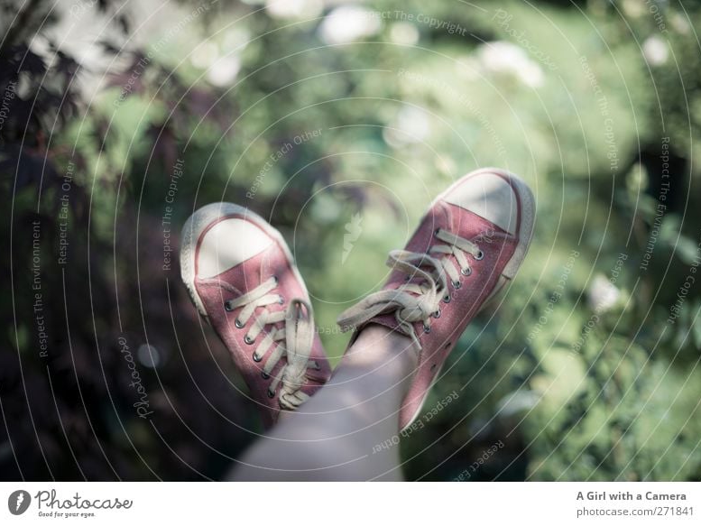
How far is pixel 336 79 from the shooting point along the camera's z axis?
1210mm

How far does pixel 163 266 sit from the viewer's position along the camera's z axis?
976 mm

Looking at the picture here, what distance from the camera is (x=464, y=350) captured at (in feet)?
3.60

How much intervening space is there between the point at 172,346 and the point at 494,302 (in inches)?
18.6

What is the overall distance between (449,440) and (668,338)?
343 millimetres

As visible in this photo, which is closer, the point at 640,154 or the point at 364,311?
the point at 364,311

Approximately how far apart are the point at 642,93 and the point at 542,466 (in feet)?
2.03

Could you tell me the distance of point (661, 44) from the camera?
1.16 metres

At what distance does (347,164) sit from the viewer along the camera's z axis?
1179 mm

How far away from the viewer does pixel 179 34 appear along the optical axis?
3.60ft

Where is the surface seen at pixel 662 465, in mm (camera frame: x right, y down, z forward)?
(393, 255, 936)

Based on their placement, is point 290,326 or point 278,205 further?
point 278,205

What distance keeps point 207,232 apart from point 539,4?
72 centimetres

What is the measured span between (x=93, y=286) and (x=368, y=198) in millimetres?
446

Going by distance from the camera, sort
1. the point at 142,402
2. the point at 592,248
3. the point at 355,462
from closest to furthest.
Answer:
the point at 355,462 < the point at 142,402 < the point at 592,248

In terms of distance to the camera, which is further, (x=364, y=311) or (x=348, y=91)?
(x=348, y=91)

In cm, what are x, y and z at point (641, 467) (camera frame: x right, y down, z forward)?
(36, 26, 93)

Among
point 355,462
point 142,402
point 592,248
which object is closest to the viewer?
point 355,462

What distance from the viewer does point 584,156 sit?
1219mm

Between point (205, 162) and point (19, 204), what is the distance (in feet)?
0.98

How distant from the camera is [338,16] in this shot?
3.90ft

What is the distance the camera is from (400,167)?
1.19m

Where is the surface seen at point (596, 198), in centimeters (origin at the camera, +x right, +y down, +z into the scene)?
(40, -10, 120)
